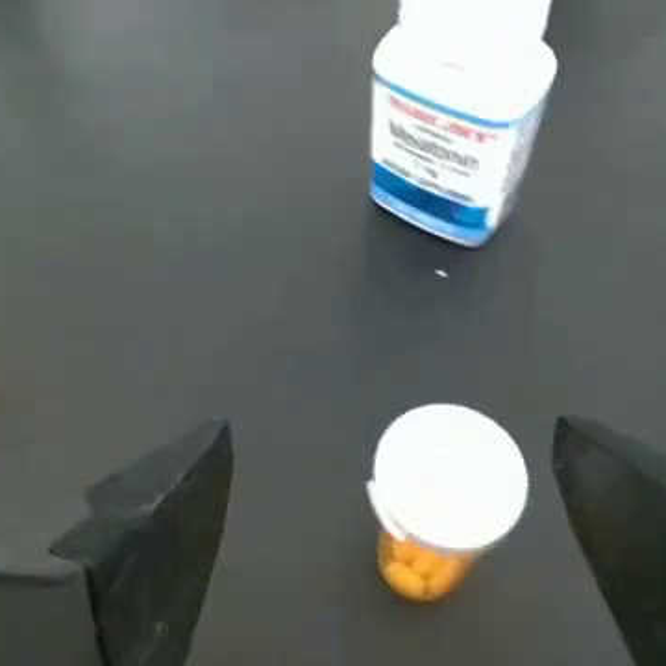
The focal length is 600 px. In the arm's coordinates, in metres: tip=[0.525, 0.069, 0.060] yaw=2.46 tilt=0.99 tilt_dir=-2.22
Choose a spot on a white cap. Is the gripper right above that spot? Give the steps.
White cap: pixel (446, 504)
Going straight down, the gripper lands at: (391, 440)
Error right in the picture ≈ 0.009 m
Error up in the picture ≈ -0.012 m
Picture right, in the arm's axes = (cos(yaw), sin(yaw)) = (cos(2.46), sin(2.46)) = (-0.777, 0.630)
Picture up, in the arm's axes = (-sin(yaw), cos(yaw)) = (-0.630, -0.777)
Move = error right × picture right + error up × picture up = 0.009 × (-0.777, 0.630) + (-0.012) × (-0.630, -0.777) = (0.001, 0.015) m
New position = tip + move = (0.525, 0.069) + (0.001, 0.015) = (0.526, 0.084) m
Distance to move = √(0.001² + 0.015²) = 0.015 m
Lined up (within 0.02 m)? 0.015 < 0.02, so yes
